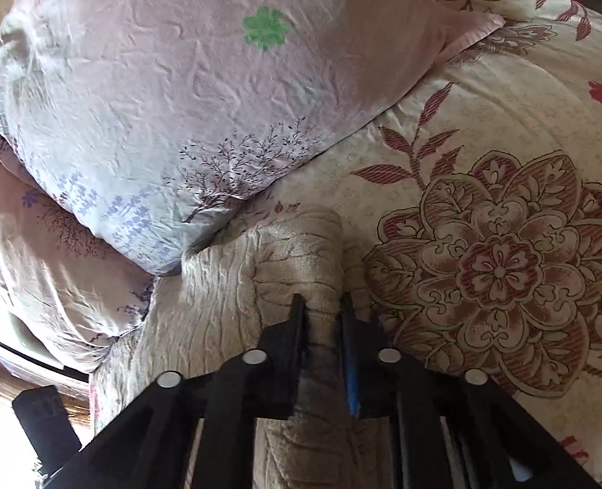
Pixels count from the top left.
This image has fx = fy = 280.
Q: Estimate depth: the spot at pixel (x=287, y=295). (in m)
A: 0.134 m.
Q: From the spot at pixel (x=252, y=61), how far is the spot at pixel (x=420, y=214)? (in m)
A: 0.119 m.
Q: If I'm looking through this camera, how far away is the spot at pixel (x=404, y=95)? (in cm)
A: 17.6 cm.
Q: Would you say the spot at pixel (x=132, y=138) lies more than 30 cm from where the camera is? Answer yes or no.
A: No.
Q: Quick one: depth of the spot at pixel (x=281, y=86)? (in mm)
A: 135 mm.
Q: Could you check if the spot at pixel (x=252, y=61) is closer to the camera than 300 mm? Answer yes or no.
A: Yes.
